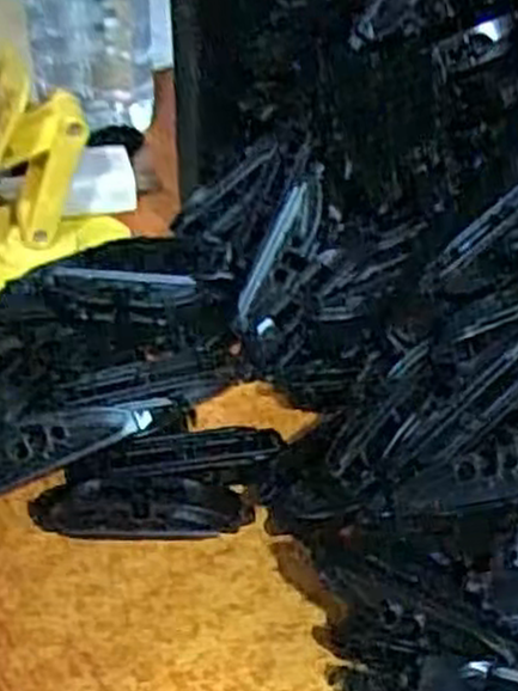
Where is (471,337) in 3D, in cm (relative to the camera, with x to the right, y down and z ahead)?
(7.9, -0.2, 35.8)

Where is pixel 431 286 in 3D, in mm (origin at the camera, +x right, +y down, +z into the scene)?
(68, -22, 384)

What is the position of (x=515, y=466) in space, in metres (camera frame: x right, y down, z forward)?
(0.087, 0.042, 0.323)

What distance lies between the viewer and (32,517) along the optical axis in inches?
14.58

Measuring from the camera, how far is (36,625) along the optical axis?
1.103 feet

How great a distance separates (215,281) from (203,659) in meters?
0.175

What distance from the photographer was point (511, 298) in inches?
14.19

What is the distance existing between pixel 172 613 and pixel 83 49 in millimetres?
357

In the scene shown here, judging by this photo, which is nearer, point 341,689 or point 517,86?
point 341,689

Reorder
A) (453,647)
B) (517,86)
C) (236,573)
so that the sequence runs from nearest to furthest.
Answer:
1. (453,647)
2. (236,573)
3. (517,86)

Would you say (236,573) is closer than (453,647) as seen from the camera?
No

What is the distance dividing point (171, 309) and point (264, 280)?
1.71 inches

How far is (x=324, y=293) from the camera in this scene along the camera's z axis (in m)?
0.407

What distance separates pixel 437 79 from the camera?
45.7cm

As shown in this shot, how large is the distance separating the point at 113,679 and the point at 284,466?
0.348 feet

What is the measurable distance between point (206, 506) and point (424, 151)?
0.174m

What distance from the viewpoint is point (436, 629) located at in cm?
30.5

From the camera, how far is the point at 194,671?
1.060 ft

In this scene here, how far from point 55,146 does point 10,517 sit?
185mm

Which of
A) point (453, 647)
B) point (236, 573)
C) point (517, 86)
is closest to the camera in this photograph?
point (453, 647)

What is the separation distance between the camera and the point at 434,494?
0.338 m

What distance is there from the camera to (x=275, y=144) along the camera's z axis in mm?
459

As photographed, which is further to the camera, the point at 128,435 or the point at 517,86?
the point at 517,86
